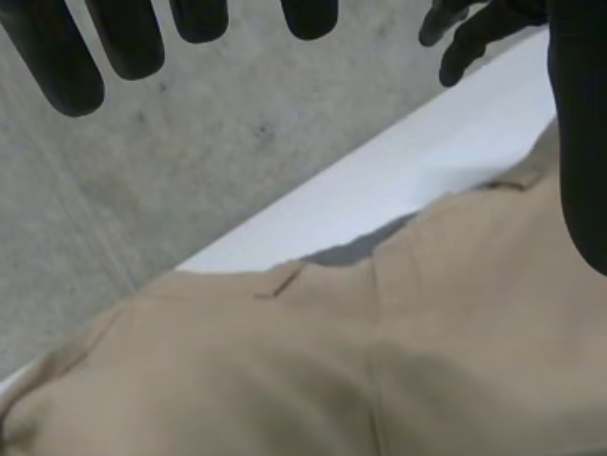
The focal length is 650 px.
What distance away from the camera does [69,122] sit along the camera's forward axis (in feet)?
2.06

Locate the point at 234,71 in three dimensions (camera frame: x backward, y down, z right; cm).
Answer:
(-70.0, -17.1, -7.6)

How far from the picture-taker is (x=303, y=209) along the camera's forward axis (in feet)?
2.19

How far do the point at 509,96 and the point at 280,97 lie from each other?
24.9 cm

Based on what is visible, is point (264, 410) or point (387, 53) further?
point (387, 53)

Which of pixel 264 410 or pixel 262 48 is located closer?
pixel 264 410

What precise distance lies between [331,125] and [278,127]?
6.8 centimetres

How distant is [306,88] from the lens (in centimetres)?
74.1

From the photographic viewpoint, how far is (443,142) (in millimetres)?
635

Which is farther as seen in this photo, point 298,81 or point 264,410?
point 298,81

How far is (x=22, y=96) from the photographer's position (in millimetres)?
607

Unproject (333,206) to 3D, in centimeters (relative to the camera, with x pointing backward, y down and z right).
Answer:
(-64.2, -2.2, 2.9)

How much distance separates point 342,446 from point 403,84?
613mm

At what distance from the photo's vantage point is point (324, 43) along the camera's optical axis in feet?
2.45

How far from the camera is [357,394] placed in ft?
0.87

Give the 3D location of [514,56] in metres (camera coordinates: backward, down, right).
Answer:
(-0.821, -0.220, 0.270)

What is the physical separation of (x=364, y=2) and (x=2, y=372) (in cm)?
56.7

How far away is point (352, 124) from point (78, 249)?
1.131 ft

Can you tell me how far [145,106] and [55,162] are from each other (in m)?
0.11

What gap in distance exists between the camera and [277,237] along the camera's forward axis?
2.069ft

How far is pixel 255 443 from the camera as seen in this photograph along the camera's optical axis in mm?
259
